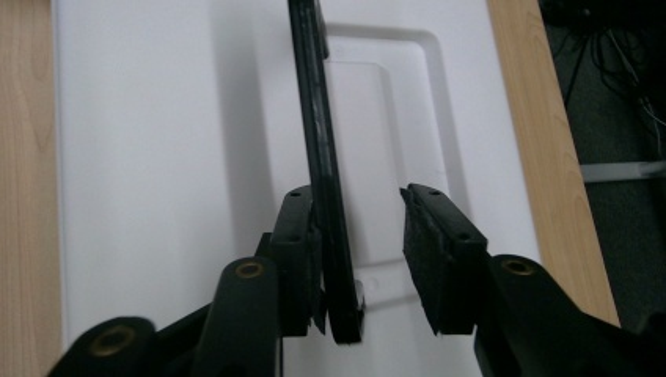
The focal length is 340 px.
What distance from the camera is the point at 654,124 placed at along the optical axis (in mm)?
1411

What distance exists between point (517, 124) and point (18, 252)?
1.373 feet

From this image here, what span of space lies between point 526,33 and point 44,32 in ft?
1.437

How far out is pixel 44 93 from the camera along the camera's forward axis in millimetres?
230

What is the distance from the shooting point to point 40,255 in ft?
0.703

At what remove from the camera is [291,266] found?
0.241ft

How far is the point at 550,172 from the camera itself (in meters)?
0.349

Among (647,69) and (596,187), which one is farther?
(647,69)

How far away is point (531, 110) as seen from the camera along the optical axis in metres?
0.354

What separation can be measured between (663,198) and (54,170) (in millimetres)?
1922

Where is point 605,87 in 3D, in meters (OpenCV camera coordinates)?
(1.122, -0.416, 1.392)

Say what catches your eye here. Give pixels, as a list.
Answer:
- lid [157,157]

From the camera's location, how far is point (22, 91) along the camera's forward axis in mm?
226

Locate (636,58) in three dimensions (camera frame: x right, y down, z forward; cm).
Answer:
(130.9, -55.6, 146.0)

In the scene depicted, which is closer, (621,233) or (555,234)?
(555,234)

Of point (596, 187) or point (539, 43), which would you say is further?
point (596, 187)

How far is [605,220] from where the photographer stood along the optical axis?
1.262m

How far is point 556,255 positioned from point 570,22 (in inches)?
56.72
